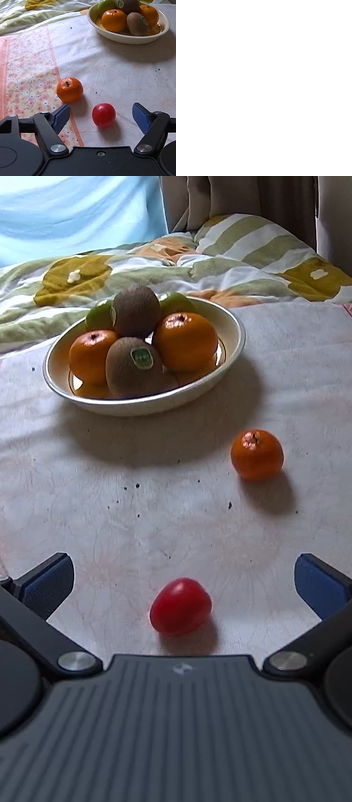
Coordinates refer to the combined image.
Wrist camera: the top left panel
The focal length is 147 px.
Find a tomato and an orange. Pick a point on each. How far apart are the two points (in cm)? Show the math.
Tomato: pixel (103, 115), depth ≈ 18.2 cm
Orange: pixel (70, 90), depth ≈ 20.3 cm
Difference across the image ≈ 5.6 cm
Depth difference = 20.3 − 18.2 = 2.1 cm
Total distance = √(difference across the image² + depth difference²) = √(5.6² + 2.1²) = 6.0 cm
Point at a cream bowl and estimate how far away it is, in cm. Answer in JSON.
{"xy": [164, 23], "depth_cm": 32.5}
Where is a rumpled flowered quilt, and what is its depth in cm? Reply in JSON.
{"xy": [5, 15], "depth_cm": 77.4}
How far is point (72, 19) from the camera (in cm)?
37.9
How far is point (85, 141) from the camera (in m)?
0.18
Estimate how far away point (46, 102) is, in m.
0.22
